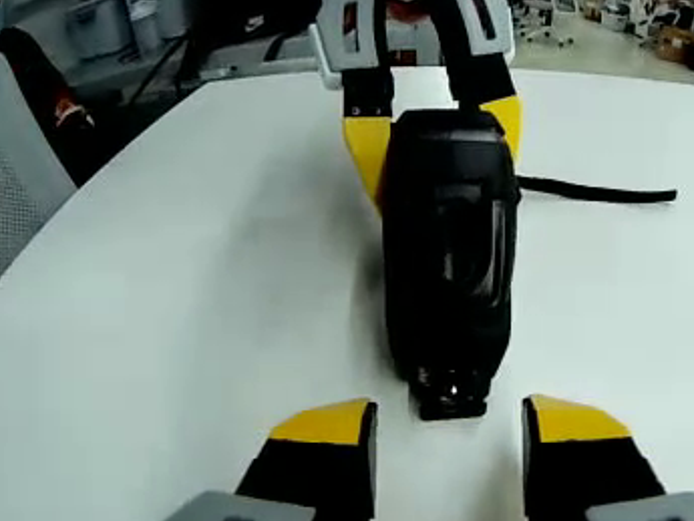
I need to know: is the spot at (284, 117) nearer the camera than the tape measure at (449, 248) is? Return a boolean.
False

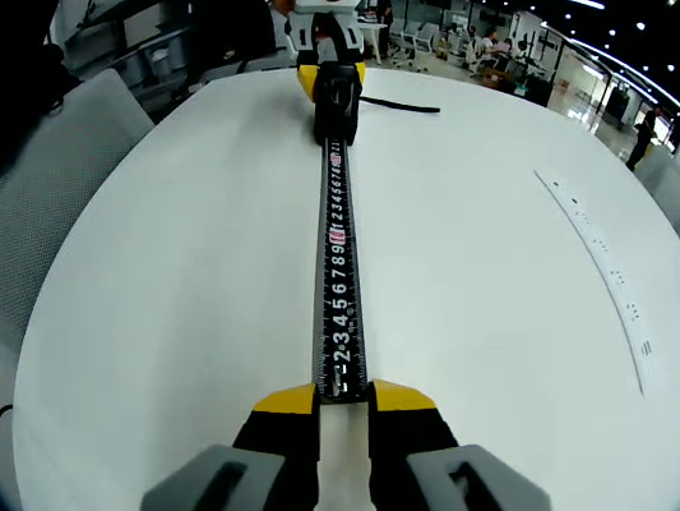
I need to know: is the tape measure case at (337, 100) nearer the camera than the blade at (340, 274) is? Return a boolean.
False

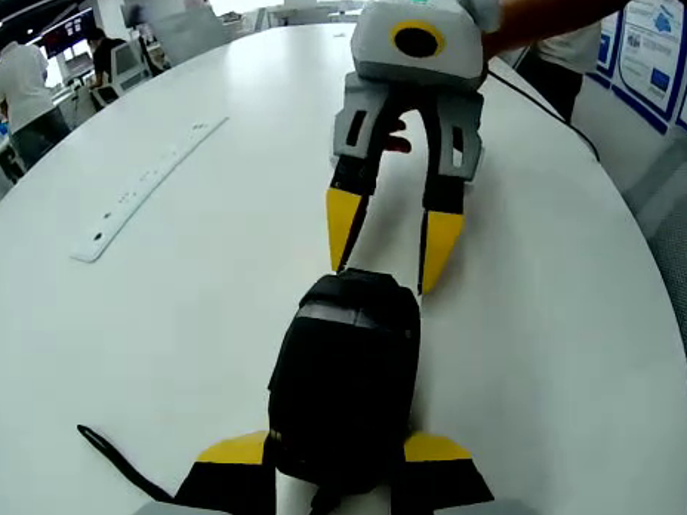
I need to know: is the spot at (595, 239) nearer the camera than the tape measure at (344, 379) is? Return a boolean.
False

